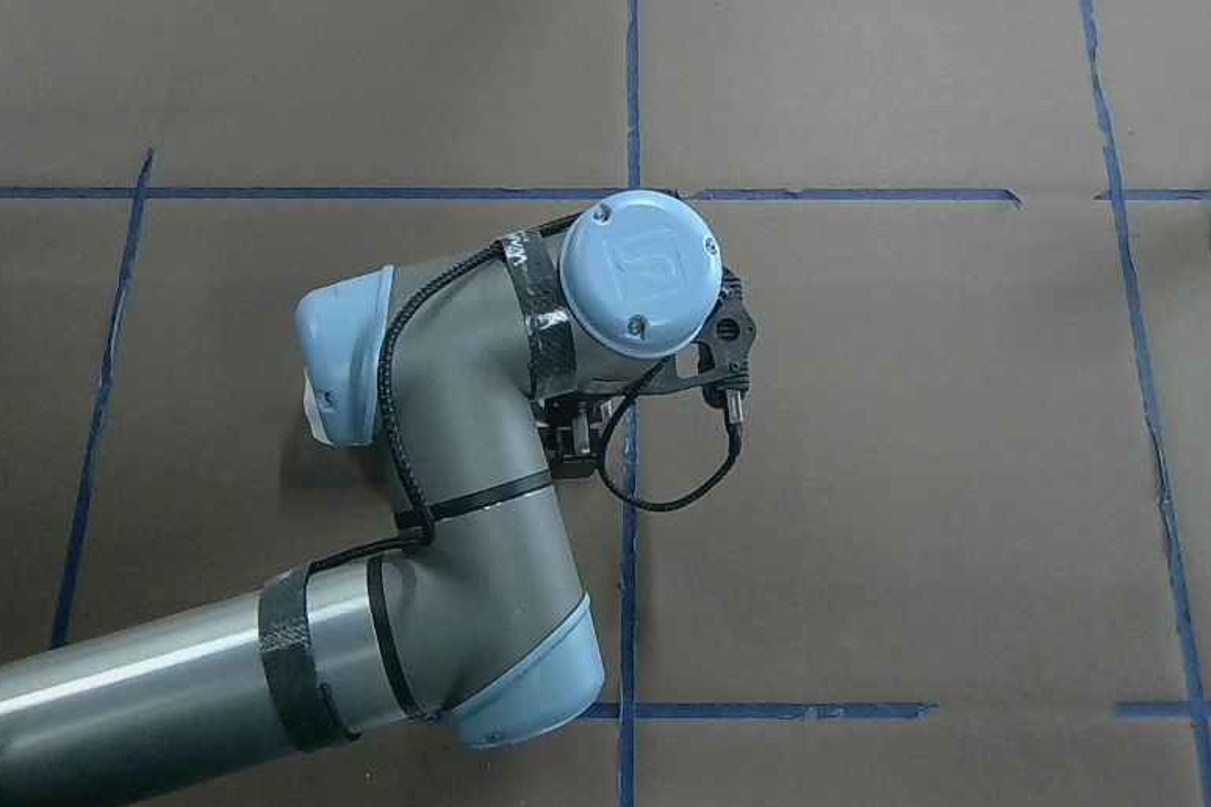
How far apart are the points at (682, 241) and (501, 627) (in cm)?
19.2
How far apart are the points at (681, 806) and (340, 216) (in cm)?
51.8
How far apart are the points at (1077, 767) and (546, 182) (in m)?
0.585
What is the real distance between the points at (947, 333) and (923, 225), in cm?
9.4
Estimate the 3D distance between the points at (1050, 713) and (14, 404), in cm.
79.0
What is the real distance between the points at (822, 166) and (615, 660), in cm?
42.6
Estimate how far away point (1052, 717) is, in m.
0.757
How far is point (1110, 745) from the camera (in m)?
0.754
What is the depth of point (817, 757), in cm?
74.4
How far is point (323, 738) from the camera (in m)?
0.487
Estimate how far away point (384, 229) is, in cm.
88.6
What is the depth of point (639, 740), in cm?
75.1
